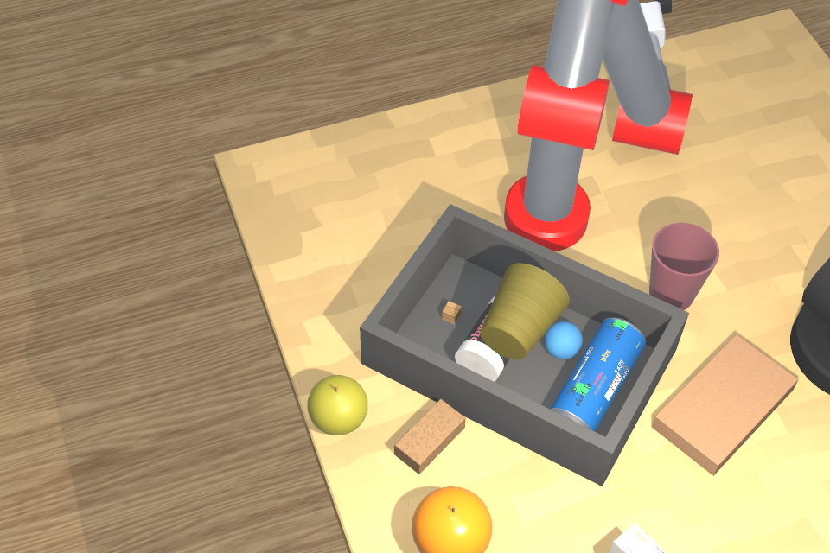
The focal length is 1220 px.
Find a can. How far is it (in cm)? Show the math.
Position in the image: (600, 372)
Opposite edges: (579, 359), (622, 384)
Apparent span = sqrt((622 - 579)**2 + (384 - 359)**2) = 50 px
True span ~ 5.2 cm
Distance from the camera = focal length * true span / apparent span = 1220 * 5.2 / 50 = 126.9 cm
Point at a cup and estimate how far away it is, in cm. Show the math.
Position in the image: (681, 257)
Opposite edges: (662, 300), (696, 226)
Apparent span = sqrt((696 - 662)**2 + (300 - 226)**2) = 81 px
True span ~ 9.4 cm
Distance from the camera = focal length * true span / apparent span = 1220 * 9.4 / 81 = 141.6 cm
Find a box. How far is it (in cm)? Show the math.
Position in the image: (724, 404)
Opposite edges: (695, 375), (755, 431)
Apparent span = sqrt((755 - 695)**2 + (431 - 375)**2) = 82 px
True span ~ 8.7 cm
Distance from the camera = focal length * true span / apparent span = 1220 * 8.7 / 82 = 129.4 cm
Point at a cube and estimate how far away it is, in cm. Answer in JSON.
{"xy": [451, 313], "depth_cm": 139.4}
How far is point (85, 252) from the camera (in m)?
2.601
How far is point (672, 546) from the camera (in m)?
1.252
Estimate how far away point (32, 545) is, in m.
2.213
